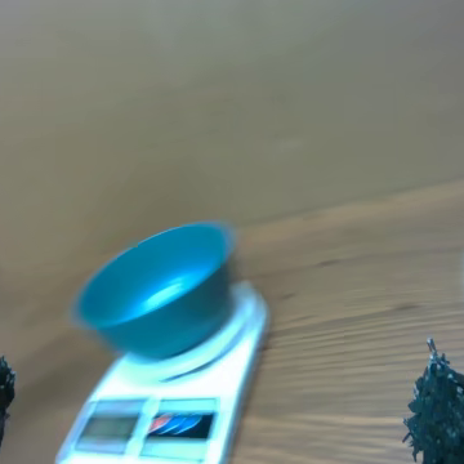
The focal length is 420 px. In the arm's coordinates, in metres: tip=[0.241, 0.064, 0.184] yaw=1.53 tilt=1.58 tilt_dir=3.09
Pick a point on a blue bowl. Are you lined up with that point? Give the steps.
Blue bowl: at (156, 284)
Going straight down, the gripper lands: below the picture
Error right in the picture ≈ -0.135 m
Error up in the picture ≈ 0.349 m
Picture right, in the arm's axes = (cos(yaw), sin(yaw)) = (cos(1.53), sin(1.53)) = (0.041, 0.999)
Picture up, in the arm's axes = (-sin(yaw), cos(yaw)) = (-0.999, 0.041)
Move = error right × picture right + error up × picture up = -0.135 × (0.041, 0.999) + 0.349 × (-0.999, 0.041) = (-0.354, -0.121) m
New position = tip + move = (0.241, 0.064) + (-0.354, -0.121) = (-0.113, -0.057) m
Distance to move = √((-0.354)² + (-0.121)²) = 0.374 m
Lined up (within 0.02 m)? 0.374 ≥ 0.02, so no
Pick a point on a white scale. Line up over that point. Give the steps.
White scale: at (159, 414)
Going straight down, the gripper lands: below the picture
Error right in the picture ≈ -0.124 m
Error up in the picture ≈ 0.185 m
Picture right, in the arm's axes = (cos(yaw), sin(yaw)) = (cos(1.53), sin(1.53)) = (0.041, 0.999)
Picture up, in the arm's axes = (-sin(yaw), cos(yaw)) = (-0.999, 0.041)
Move = error right × picture right + error up × picture up = -0.124 × (0.041, 0.999) + 0.185 × (-0.999, 0.041) = (-0.190, -0.116) m
New position = tip + move = (0.241, 0.064) + (-0.190, -0.116) = (0.051, -0.052) m
Distance to move = √((-0.190)² + (-0.116)²) = 0.223 m
Lined up already (within 0.02 m)? 0.223 ≥ 0.02, so no
